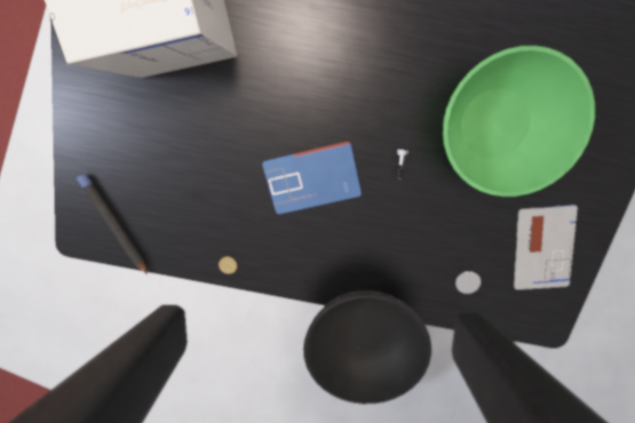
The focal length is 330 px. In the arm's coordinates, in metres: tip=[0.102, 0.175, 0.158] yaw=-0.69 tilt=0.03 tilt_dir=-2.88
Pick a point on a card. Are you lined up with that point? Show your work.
Card: pixel (312, 177)
Where the gripper would land: (328, 175)
Gap right in the image ~ -0.014 m
Gap up in the image ~ -0.001 m
Image right, in the arm's axes = (cos(yaw), sin(yaw)) = (cos(-0.69), sin(-0.69)) = (0.771, -0.637)
Image up, in the arm's axes = (-sin(yaw), cos(yaw)) = (0.637, 0.771)
Move = gap right * image right + gap up * image up = -0.014 * (0.771, -0.637) + (-0.001) * (0.637, 0.771) = (-0.011, 0.008) m
New position = tip + move = (0.102, 0.175) + (-0.011, 0.008) = (0.091, 0.183) m
Length of the move = sqrt((-0.011)**2 + 0.008**2) = 0.014 m
Lined up (within 0.02 m)? 0.014 < 0.02, so yes
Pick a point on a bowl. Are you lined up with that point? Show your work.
Bowl: pixel (518, 120)
Where the gripper would land: (328, 175)
Gap right in the image ~ 0.169 m
Gap up in the image ~ 0.056 m
Image right, in the arm's axes = (cos(yaw), sin(yaw)) = (cos(-0.69), sin(-0.69)) = (0.771, -0.637)
Image up, in the arm's axes = (-sin(yaw), cos(yaw)) = (0.637, 0.771)
Move = gap right * image right + gap up * image up = 0.169 * (0.771, -0.637) + 0.056 * (0.637, 0.771) = (0.166, -0.064) m
New position = tip + move = (0.102, 0.175) + (0.166, -0.064) = (0.268, 0.111) m
Length of the move = sqrt(0.166**2 + (-0.064)**2) = 0.178 m
Lined up (within 0.02 m)? 0.178 >= 0.02, so no
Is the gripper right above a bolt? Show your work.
Bolt: pixel (401, 161)
Where the gripper would land: (328, 175)
Gap right in the image ~ 0.068 m
Gap up in the image ~ 0.017 m
Image right, in the arm's axes = (cos(yaw), sin(yaw)) = (cos(-0.69), sin(-0.69)) = (0.771, -0.637)
Image up, in the arm's axes = (-sin(yaw), cos(yaw)) = (0.637, 0.771)
Move = gap right * image right + gap up * image up = 0.068 * (0.771, -0.637) + 0.017 * (0.637, 0.771) = (0.063, -0.030) m
New position = tip + move = (0.102, 0.175) + (0.063, -0.030) = (0.165, 0.145) m
Length of the move = sqrt(0.063**2 + (-0.030)**2) = 0.070 m
Lined up (within 0.02 m)? 0.070 >= 0.02, so no
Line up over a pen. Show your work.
Pen: pixel (111, 222)
Where the gripper would land: (328, 175)
Gap right in the image ~ -0.215 m
Gap up in the image ~ -0.052 m
Image right, in the arm's axes = (cos(yaw), sin(yaw)) = (cos(-0.69), sin(-0.69)) = (0.771, -0.637)
Image up, in the arm's axes = (-sin(yaw), cos(yaw)) = (0.637, 0.771)
Move = gap right * image right + gap up * image up = -0.215 * (0.771, -0.637) + (-0.052) * (0.637, 0.771) = (-0.199, 0.097) m
New position = tip + move = (0.102, 0.175) + (-0.199, 0.097) = (-0.097, 0.272) m
Length of the move = sqrt((-0.199)**2 + 0.097**2) = 0.221 m
Lined up before moving (within 0.02 m)? 0.221 >= 0.02, so no
